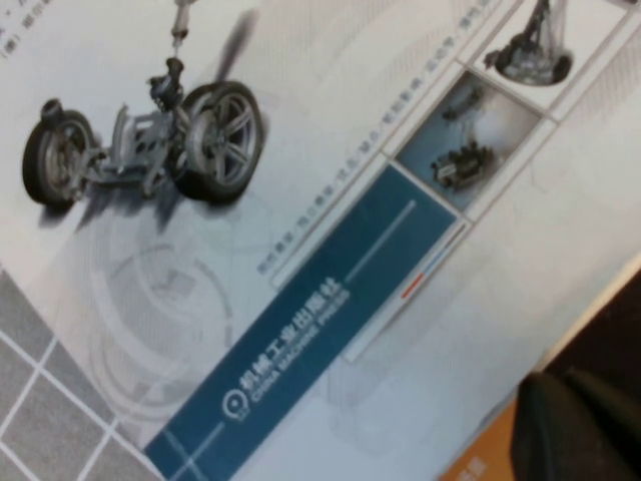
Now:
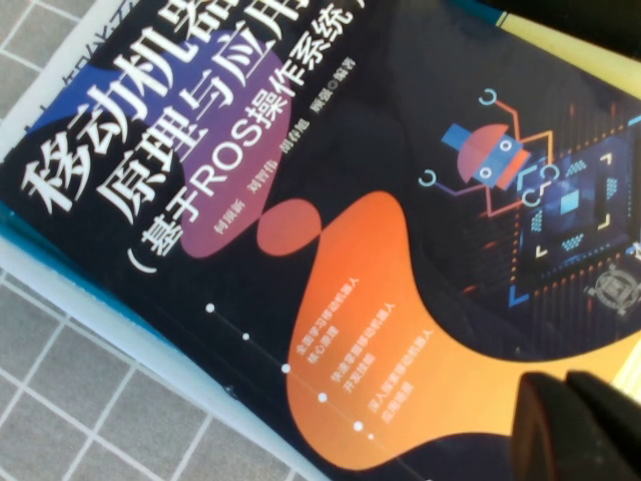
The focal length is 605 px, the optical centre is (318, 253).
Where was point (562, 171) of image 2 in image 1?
out of view
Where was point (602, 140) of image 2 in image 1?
out of view
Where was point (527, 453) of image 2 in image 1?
on the gripper
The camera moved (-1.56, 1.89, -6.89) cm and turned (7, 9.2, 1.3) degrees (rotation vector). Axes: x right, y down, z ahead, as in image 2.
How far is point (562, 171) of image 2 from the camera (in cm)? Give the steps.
Match in image 1: out of view, so can't triangulate
Depth ≈ 21.9 cm
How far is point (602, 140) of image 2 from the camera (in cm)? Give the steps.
Match in image 1: out of view, so can't triangulate
Depth ≈ 22.0 cm
